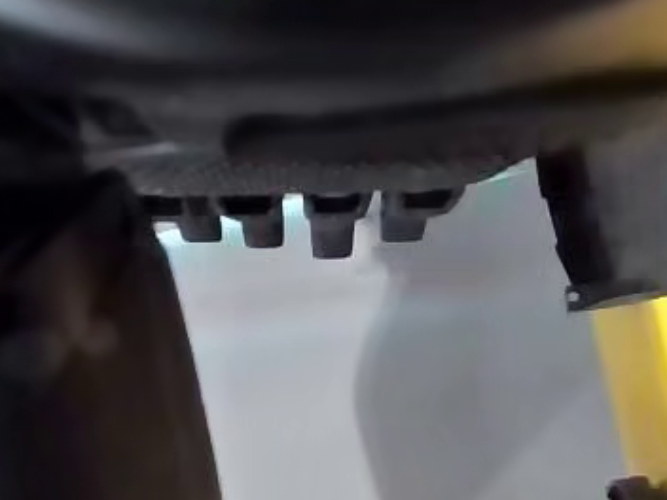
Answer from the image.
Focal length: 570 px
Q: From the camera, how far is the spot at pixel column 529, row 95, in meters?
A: Close to 0.072 meters.
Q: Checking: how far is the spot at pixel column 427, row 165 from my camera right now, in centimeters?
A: I'd estimate 8.1 centimeters.
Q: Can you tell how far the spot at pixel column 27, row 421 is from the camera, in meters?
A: About 0.062 meters.
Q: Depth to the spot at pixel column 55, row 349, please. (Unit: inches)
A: It's about 2.5 inches away.
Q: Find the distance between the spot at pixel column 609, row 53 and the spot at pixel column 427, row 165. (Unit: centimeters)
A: About 2.3 centimeters apart.
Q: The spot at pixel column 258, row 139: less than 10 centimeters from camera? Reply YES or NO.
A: YES
